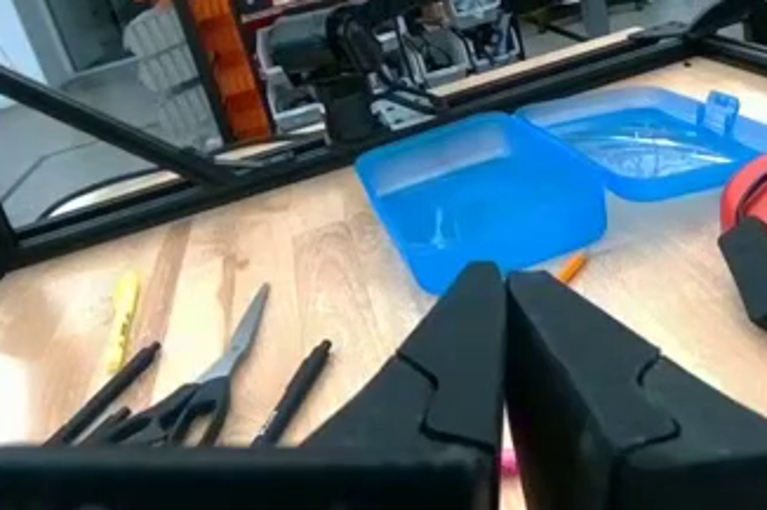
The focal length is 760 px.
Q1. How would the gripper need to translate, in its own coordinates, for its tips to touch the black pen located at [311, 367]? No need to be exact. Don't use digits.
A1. left eight centimetres; down twenty centimetres; forward twenty-six centimetres

